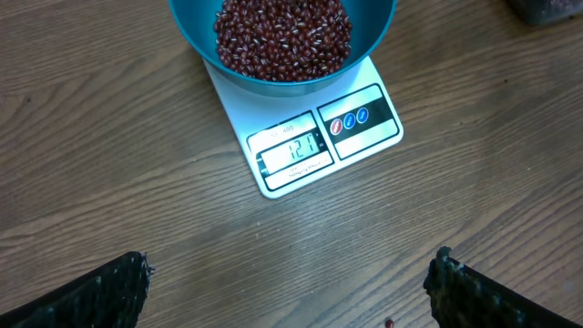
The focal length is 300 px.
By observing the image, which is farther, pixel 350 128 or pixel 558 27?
pixel 558 27

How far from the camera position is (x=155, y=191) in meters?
0.281

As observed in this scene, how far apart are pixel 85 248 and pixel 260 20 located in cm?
26.0

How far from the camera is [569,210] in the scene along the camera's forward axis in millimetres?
304

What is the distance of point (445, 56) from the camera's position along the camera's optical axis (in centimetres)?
32.7

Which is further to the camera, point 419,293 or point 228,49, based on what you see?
point 419,293

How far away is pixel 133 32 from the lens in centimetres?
30.9

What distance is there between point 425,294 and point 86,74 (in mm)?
401

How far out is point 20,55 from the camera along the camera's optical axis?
0.975ft

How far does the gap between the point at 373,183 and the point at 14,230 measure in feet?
1.107

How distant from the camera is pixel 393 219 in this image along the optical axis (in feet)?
0.954

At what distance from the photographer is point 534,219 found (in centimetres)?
30.1

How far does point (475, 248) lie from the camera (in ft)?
0.955

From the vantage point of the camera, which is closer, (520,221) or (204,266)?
(204,266)

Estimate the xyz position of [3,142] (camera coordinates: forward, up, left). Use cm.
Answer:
(28.0, 2.1, 27.7)

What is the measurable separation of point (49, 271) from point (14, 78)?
193 millimetres

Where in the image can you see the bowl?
(197, 36)

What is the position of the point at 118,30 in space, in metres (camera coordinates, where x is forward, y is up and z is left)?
(0.309, 0.142, 0.184)
